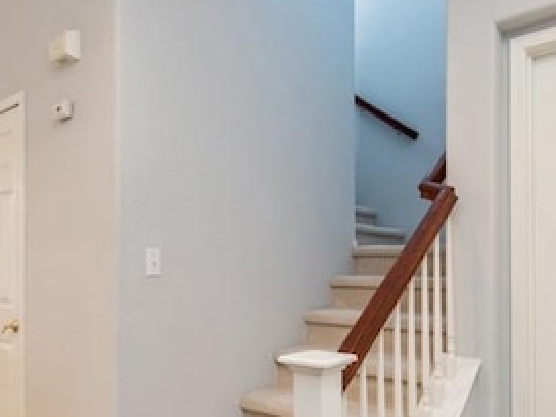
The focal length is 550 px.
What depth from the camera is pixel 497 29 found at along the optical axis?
211cm

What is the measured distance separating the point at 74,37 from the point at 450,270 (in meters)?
1.82

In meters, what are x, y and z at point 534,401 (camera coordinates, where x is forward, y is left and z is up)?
(1.95, -0.96, -0.72)

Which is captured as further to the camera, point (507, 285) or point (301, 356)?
point (507, 285)

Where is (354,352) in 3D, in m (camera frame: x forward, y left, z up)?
(1.45, -0.21, -0.40)

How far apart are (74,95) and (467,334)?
74.5 inches

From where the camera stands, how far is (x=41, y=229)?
102 inches

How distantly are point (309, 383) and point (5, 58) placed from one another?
251 cm

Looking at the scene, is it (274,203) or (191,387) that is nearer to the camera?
(191,387)

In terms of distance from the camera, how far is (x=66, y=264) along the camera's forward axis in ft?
7.91

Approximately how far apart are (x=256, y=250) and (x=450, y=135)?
108 cm

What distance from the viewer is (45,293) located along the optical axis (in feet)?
8.28

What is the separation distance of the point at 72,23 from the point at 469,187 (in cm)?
180

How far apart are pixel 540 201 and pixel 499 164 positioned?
0.20 m

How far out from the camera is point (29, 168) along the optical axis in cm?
270

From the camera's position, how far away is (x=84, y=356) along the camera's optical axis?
226 cm

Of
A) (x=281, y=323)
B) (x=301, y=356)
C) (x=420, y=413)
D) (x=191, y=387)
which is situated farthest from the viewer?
(x=281, y=323)

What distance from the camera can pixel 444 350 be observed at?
218 centimetres

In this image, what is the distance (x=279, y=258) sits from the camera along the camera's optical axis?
9.35 ft

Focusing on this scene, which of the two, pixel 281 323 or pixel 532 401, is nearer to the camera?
pixel 532 401

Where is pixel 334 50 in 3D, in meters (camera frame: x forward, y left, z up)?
(3.41, -0.34, 0.91)

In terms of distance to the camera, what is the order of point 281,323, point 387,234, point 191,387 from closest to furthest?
point 191,387, point 281,323, point 387,234

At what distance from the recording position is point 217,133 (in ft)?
8.57
